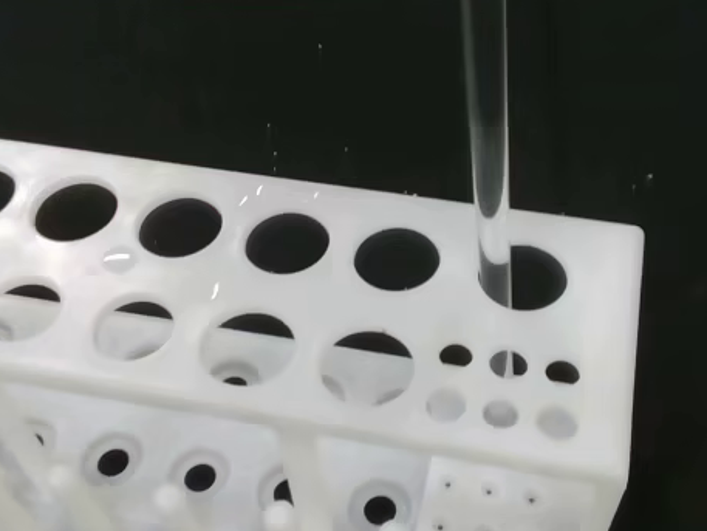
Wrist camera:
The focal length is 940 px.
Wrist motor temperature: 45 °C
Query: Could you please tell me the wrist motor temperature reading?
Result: 45 °C
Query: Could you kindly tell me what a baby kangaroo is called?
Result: A baby kangaroo is called a joey.
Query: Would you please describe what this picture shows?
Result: A white plastic rack with rows of round holes sits against a black background, with a clear, tube-like object upright at one of the holes near its right end.
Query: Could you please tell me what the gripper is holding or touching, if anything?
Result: No gripper can be seen in the photo, so I can't tell whether it is holding or touching anything.
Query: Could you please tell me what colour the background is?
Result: It is black.
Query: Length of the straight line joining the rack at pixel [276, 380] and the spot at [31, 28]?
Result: ~28.9 centimeters.
